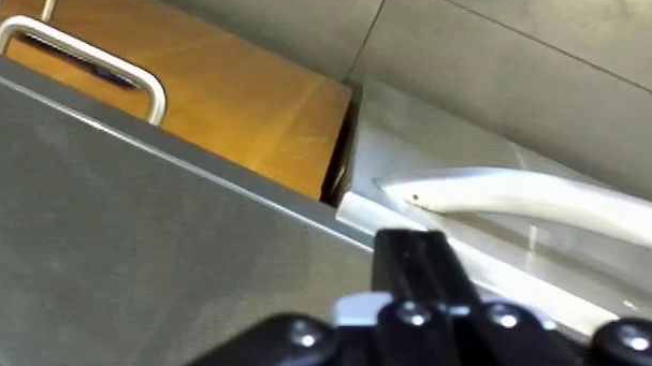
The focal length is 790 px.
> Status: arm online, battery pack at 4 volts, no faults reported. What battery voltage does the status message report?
The status message reports a battery voltage of 4 volts.
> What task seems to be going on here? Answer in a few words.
Possibly reaching to open something
> Distance of the counter at (103, 245) from the lens (inches)?
13.5 inches.
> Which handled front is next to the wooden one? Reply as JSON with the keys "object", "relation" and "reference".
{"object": "silver metal front with a curved handle", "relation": "next to", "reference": "wooden front with a metal handle"}
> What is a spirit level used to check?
Whether a surface is level or plumb
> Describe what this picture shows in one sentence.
A black gripper is seen from above near a dark countertop, with a wooden front with a metal handle and a silvery metal front with a curved handle beyond its edge.
